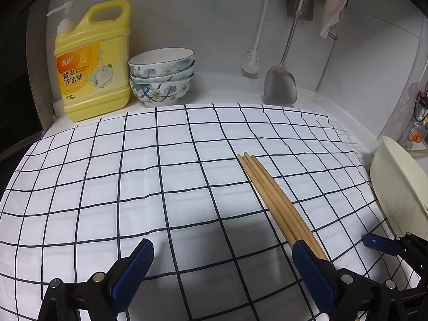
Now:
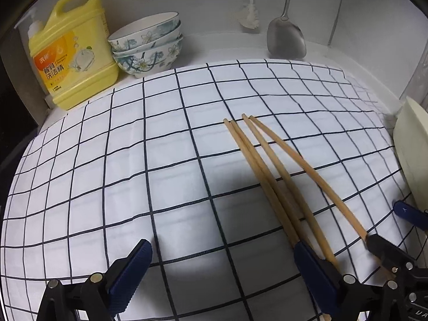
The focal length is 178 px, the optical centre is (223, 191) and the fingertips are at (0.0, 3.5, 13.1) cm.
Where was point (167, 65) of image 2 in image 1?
[177, 99]
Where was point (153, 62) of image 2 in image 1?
[167, 94]
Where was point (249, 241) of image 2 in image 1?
[252, 256]
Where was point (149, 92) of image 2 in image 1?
[161, 123]
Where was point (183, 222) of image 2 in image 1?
[196, 239]
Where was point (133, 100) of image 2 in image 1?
[146, 127]
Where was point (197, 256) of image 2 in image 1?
[209, 267]
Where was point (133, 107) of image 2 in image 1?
[146, 134]
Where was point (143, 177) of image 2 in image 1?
[158, 198]
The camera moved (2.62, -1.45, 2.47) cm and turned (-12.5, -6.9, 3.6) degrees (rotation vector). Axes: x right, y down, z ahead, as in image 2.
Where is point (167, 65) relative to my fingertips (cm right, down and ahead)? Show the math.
Match in image 1: (177, 99)
Lens distortion: too large to triangulate
Depth by eye ≈ 21.5 cm
Right of the camera ≈ -8.7 cm
Down from the camera ≈ -19.6 cm
Offset = (right, down, depth) - fingertips = (-8.7, -19.6, 21.5) - (0.0, 3.5, 13.1) = (-8.7, -23.1, 8.4) cm
Between the fingers? no
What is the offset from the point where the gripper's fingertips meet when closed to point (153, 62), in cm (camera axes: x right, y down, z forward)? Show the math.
Match in image 1: (167, 94)
Lens distortion: too large to triangulate
Depth by eye ≈ 19.1 cm
Right of the camera ≈ -10.0 cm
Down from the camera ≈ -18.6 cm
Offset = (right, down, depth) - fingertips = (-10.0, -18.6, 19.1) - (0.0, 3.5, 13.1) = (-10.0, -22.1, 6.0) cm
Between the fingers? no
